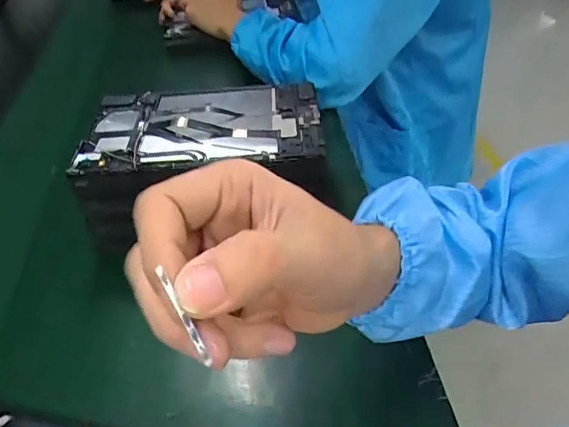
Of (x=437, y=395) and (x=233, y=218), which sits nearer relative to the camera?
(x=233, y=218)

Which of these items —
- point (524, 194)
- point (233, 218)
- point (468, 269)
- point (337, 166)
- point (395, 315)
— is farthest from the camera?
point (337, 166)

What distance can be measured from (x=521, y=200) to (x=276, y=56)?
43.1cm

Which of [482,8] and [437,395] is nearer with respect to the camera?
[437,395]

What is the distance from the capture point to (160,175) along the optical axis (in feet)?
1.479

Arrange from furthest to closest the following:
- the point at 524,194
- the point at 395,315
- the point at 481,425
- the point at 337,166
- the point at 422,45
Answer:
the point at 481,425 > the point at 422,45 > the point at 337,166 > the point at 524,194 > the point at 395,315

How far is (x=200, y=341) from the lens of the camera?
16.0 centimetres

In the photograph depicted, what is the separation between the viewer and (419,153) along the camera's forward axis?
0.903 meters

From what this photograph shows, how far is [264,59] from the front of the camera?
28.60 inches

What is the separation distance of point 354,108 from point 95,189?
0.499 meters

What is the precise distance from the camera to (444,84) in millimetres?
834

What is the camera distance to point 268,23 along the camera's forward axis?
0.740 meters

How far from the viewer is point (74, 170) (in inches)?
17.51

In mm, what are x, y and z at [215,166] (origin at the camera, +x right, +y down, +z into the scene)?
(-29, -20, 203)

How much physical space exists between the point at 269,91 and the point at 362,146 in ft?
1.213

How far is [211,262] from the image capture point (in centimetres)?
16.0

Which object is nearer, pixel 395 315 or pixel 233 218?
pixel 233 218

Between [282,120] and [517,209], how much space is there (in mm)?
239

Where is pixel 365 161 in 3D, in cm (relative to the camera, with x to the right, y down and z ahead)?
(15.1, -9.7, 89.4)

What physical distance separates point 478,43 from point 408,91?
0.157 m

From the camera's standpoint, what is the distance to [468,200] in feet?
1.261

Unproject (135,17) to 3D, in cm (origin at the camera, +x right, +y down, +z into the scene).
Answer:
(-29.7, -39.0, 95.5)

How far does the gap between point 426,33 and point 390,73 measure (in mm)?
77
